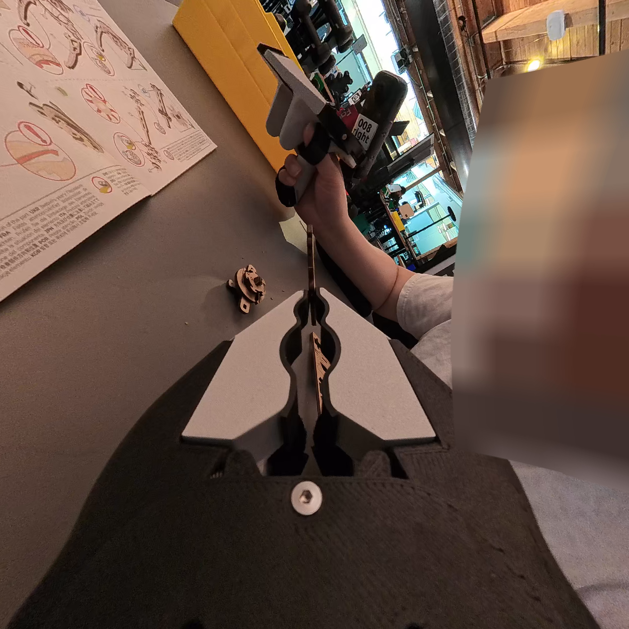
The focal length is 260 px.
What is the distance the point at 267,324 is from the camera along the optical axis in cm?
10.5

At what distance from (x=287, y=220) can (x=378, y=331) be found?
332 mm

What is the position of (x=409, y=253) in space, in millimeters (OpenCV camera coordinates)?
(1754, -1134, 4897)

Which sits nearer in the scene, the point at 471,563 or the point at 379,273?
the point at 471,563

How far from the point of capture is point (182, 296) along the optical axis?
0.17m

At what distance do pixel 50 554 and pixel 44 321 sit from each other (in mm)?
81

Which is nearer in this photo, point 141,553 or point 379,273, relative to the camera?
point 141,553

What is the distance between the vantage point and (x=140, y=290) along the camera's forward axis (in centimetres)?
14.7

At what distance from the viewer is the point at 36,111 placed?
126 mm

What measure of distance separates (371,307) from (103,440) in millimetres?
460

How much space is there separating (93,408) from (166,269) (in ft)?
0.30

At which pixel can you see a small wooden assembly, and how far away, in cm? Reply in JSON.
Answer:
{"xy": [247, 287], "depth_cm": 20.9}

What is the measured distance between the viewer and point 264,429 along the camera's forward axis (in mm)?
68

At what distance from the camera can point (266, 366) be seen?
0.09 metres

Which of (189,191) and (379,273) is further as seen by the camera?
(379,273)

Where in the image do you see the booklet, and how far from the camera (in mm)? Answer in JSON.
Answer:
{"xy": [85, 119], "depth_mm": 161}

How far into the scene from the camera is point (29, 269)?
9.9 cm

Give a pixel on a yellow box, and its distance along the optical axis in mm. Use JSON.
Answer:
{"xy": [231, 61], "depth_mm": 351}

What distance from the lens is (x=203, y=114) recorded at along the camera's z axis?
0.30 meters

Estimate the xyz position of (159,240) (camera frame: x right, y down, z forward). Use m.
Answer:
(-0.101, -0.048, 0.172)
